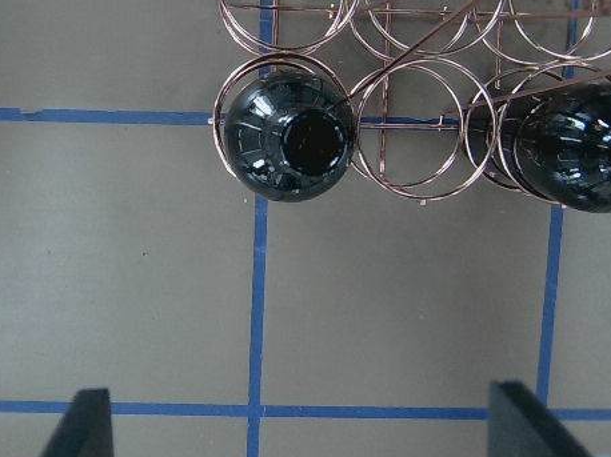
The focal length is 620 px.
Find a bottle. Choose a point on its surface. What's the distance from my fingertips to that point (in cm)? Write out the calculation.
Where the fingertips would meet: pixel (296, 397), depth ≈ 16.0 cm
Bottle: pixel (290, 131), depth ≈ 23.0 cm
Ahead = object depth - fingertip depth = 23.0 - 16.0 = 7.0 cm
Right of the fingertips ≈ 0.2 cm
Down from the fingertips ≈ -7.3 cm
Straight-line distance = √(ahead² + right² + down²) = √(7.0² + 0.2² + (-7.3)²) = 10.1 cm
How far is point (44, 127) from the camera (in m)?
0.481
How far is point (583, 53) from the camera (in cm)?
48.6
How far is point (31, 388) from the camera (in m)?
0.501
